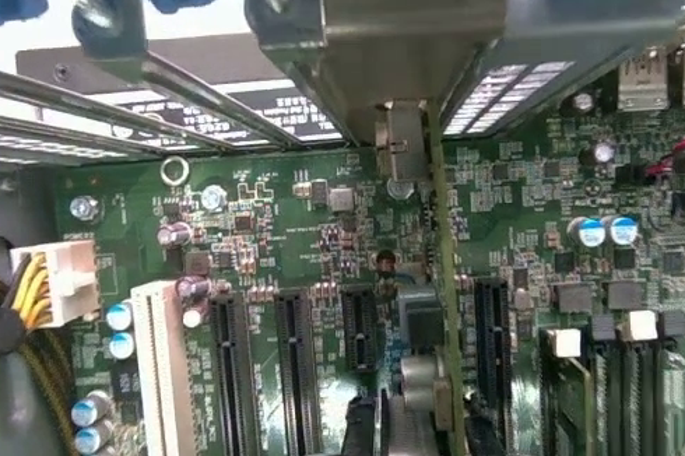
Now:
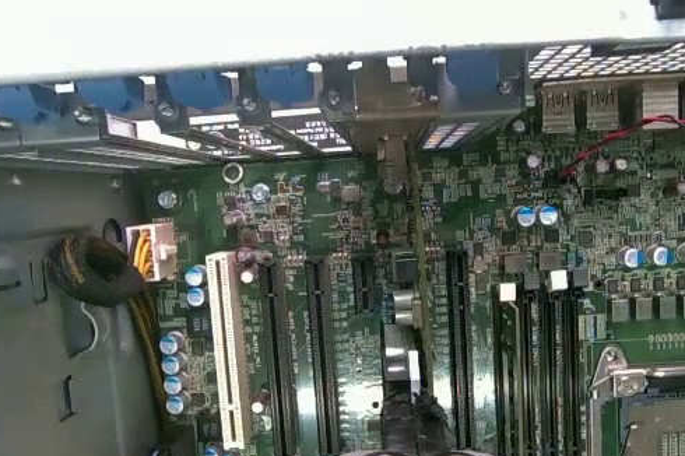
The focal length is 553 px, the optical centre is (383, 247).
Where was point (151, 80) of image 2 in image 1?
out of view
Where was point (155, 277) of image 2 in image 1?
[55, 321]
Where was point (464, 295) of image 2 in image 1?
[502, 344]
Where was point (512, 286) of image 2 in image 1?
[574, 333]
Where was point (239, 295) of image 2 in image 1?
[185, 342]
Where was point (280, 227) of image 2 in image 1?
[241, 246]
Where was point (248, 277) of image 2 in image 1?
[193, 319]
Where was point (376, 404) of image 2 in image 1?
out of view
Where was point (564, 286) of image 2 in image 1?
[651, 334]
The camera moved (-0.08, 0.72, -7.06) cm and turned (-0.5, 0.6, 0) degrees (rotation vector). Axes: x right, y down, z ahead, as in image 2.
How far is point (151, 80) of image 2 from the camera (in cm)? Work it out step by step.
Match in image 1: out of view, so can't triangulate
Depth ≈ 12.9 cm
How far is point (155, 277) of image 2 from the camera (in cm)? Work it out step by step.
Match in image 1: (55, 321)
Lens distortion: small
With the camera's turn undone = (55, 321) rotated by (0.5, -0.6, 0) degrees = (48, 317)
Shift in x = 48 - 155 = -107 px
Pixels from centre = 48 - 383 = -335 px
Depth = (focal length × move right - pixels from centre × move ahead) / shift = (553 × (-0.08) - (-335) × (-7.06)) / (-107) = (-44.24 - 2365.1) / (-107) = -2409.34 / (-107) = 22.5 cm
